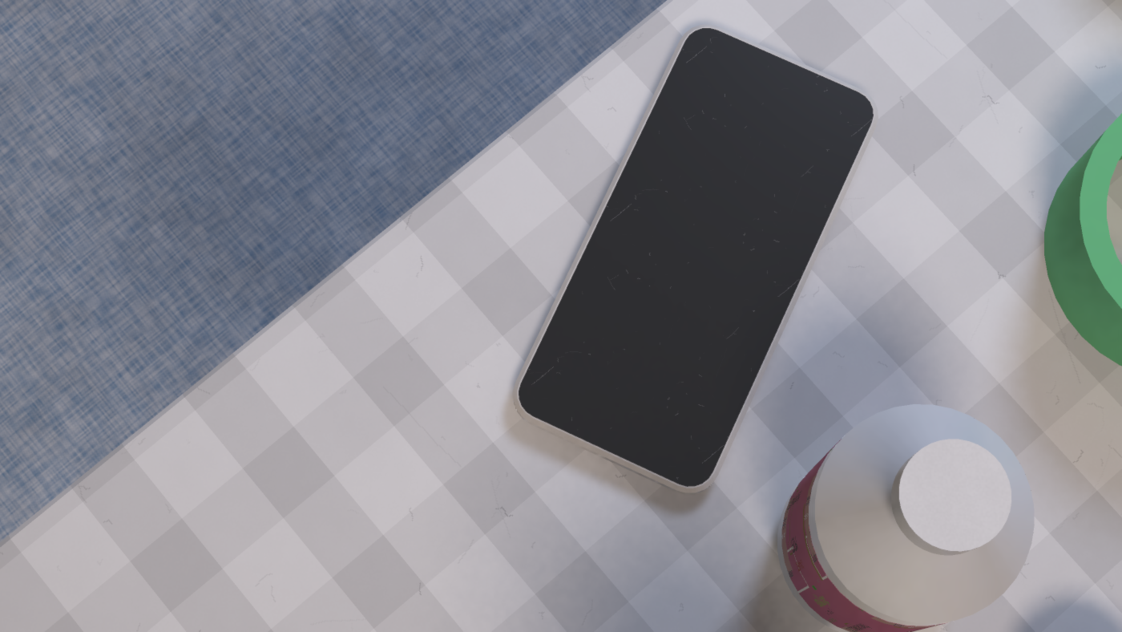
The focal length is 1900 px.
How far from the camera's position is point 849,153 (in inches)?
26.33

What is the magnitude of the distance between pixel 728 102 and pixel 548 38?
2.957 feet

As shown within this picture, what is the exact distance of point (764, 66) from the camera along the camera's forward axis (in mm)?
676

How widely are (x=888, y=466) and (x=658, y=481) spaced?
13.2cm

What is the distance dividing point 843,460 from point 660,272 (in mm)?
136

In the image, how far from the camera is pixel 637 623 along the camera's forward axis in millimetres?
643

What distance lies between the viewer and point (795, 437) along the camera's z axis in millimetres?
656

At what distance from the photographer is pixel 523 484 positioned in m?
0.65

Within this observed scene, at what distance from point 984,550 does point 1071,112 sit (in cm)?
21.8

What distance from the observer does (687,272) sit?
660 millimetres

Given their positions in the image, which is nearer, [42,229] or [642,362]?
[642,362]

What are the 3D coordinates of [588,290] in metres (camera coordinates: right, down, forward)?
(0.010, -0.009, 0.659)

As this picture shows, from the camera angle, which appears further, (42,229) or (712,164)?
(42,229)

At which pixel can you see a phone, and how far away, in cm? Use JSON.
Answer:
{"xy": [696, 259], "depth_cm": 66.1}

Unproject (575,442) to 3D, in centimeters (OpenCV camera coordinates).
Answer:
(0.5, 4.3, 64.9)

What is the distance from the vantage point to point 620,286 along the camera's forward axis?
659 mm

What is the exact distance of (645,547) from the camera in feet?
2.13
